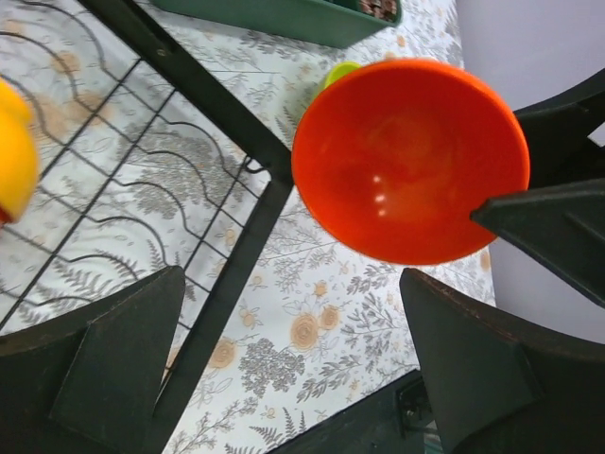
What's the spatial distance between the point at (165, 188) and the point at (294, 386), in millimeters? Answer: ~253 millimeters.
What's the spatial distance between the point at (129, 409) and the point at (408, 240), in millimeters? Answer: ~160 millimeters.
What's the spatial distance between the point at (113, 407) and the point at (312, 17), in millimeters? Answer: ~420 millimeters.
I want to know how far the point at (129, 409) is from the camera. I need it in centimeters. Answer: ~10.2 centimeters.
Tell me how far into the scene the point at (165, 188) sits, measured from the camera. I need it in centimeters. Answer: ~34.2 centimeters.
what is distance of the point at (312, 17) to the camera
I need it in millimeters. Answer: ~402 millimeters.
